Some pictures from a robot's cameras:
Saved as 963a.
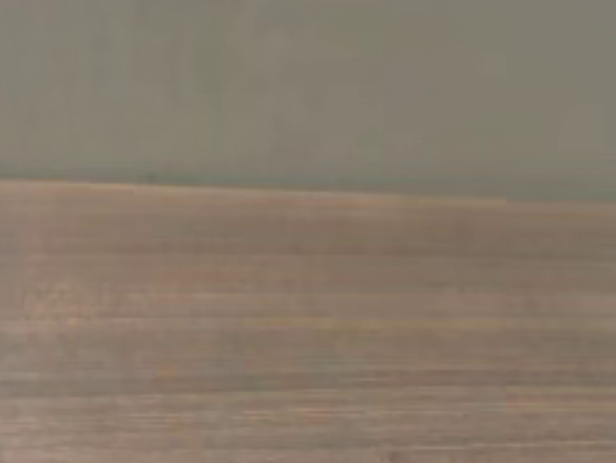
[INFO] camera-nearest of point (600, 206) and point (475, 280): Point (475, 280)
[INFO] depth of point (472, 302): 50.2 centimeters
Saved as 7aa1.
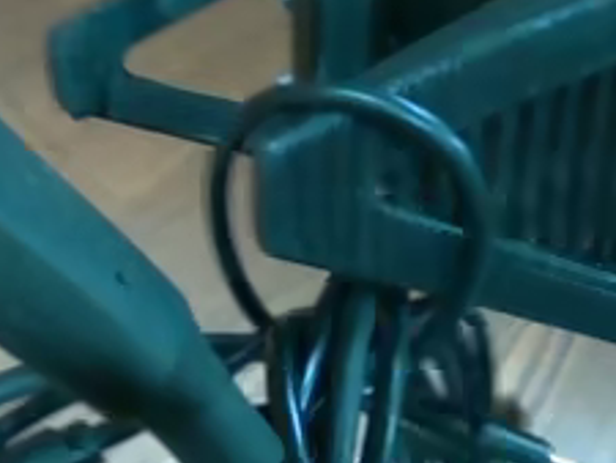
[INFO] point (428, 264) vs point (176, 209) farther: Point (176, 209)
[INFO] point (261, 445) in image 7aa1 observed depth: 7.3 centimeters
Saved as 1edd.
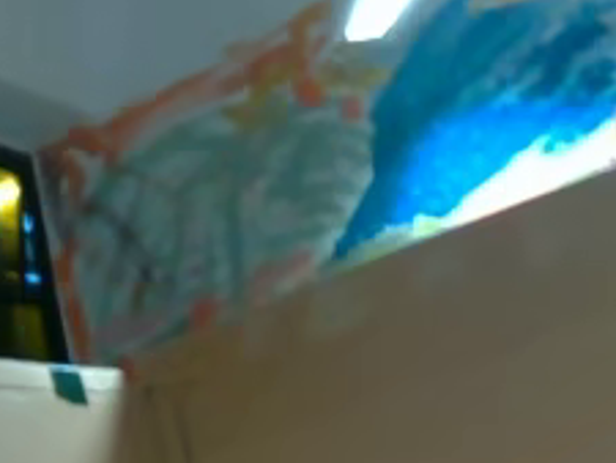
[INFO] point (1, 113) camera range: 372.6 centimeters
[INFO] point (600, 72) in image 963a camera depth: 62.8 centimeters
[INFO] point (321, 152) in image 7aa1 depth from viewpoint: 10.7 centimeters
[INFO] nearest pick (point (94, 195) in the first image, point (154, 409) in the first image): Point (154, 409) in the first image
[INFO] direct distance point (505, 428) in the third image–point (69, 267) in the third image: 328.6 centimeters
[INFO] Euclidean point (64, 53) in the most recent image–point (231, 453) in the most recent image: 271.5 centimeters
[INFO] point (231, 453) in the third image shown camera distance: 103.1 centimeters
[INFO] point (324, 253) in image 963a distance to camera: 54.6 centimeters
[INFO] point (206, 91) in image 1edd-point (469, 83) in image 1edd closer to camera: Point (469, 83) in image 1edd
